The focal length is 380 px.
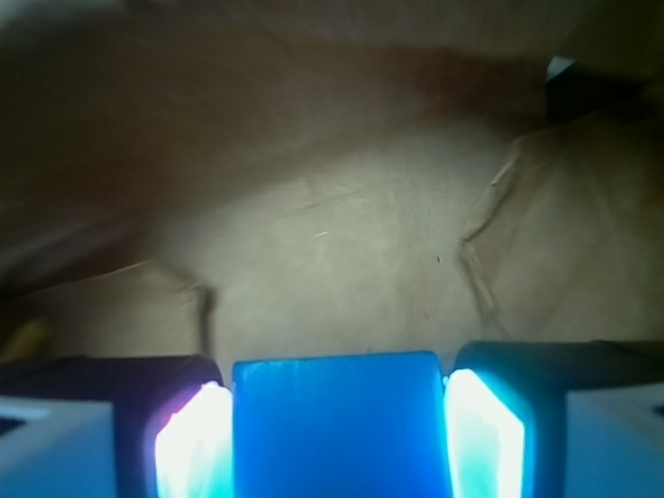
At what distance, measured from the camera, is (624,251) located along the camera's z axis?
0.404ft

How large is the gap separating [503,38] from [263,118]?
0.261ft

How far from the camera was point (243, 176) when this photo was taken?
14.2 centimetres

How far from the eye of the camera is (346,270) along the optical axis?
14.1 centimetres

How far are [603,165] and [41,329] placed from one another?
0.728 feet

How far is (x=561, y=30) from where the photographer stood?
0.239 feet

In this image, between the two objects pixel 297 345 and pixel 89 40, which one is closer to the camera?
pixel 89 40

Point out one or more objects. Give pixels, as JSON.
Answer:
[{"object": "blue block", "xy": [339, 430]}]

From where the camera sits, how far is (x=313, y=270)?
5.60 inches

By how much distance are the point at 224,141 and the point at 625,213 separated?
5.53 inches

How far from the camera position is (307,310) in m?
0.141

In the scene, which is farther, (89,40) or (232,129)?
(232,129)

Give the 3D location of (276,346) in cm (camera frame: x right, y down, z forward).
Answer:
(-2.1, 3.7, 14.1)

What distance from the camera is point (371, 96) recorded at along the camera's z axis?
0.430 feet

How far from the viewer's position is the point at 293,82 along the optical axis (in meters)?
0.121

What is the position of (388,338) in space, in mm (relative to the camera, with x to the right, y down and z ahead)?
(20, 32, 136)

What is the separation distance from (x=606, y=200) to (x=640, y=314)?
4.1 cm
